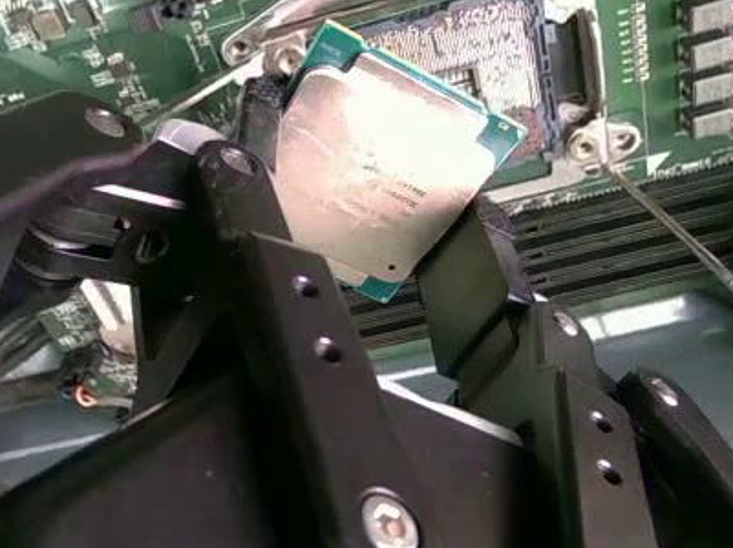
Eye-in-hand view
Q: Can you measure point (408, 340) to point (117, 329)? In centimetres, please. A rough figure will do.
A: I get 10 cm.
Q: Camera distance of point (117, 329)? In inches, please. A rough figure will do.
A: Somewhere near 9 in.
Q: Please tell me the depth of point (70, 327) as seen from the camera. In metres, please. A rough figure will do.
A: I'd estimate 0.24 m.
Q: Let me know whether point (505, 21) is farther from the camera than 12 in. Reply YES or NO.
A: NO
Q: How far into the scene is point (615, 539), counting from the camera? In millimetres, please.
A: It's roughly 81 mm from the lens.
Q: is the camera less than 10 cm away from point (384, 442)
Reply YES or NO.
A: YES
